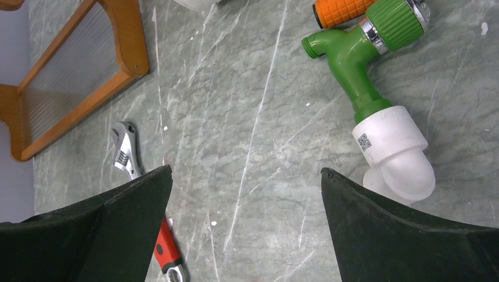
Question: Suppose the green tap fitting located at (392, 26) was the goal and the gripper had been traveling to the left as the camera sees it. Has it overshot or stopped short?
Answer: overshot

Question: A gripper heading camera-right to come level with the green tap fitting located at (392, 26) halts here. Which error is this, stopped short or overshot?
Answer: stopped short

